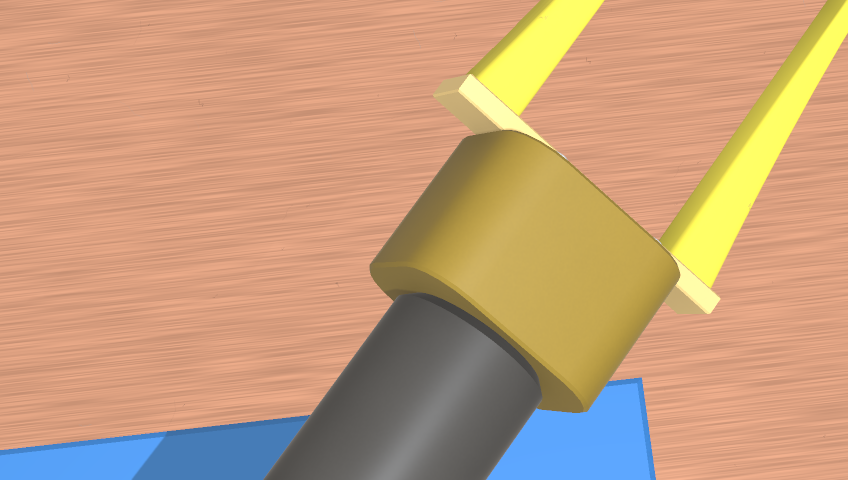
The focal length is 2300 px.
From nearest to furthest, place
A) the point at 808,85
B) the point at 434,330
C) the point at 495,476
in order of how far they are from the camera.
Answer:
the point at 434,330, the point at 808,85, the point at 495,476

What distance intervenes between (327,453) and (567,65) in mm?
1112

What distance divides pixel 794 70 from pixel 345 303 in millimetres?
1002

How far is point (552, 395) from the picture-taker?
0.59 metres

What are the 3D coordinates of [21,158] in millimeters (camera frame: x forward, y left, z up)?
(1637, 287, 58)

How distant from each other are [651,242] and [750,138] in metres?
0.05

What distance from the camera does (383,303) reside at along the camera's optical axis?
1.61 m

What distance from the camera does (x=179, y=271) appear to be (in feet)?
5.31

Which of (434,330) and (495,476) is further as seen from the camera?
(495,476)

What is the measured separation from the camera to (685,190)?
5.349 feet

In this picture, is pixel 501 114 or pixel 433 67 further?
pixel 433 67

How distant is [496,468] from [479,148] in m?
0.17

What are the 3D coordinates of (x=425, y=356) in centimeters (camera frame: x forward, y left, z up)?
(56.8, 0.0, -2.9)

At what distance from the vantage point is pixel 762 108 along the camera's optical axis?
62.5cm

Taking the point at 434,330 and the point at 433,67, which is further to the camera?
the point at 433,67

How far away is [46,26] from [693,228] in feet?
3.66

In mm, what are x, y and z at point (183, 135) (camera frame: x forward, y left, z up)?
(1641, 172, 75)

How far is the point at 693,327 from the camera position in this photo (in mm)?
1607

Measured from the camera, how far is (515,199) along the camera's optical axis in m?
0.57

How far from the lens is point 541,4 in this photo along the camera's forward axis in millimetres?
603

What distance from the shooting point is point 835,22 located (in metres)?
0.63

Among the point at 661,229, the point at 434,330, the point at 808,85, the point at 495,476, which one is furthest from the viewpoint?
the point at 661,229

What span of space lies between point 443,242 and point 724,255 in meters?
0.09
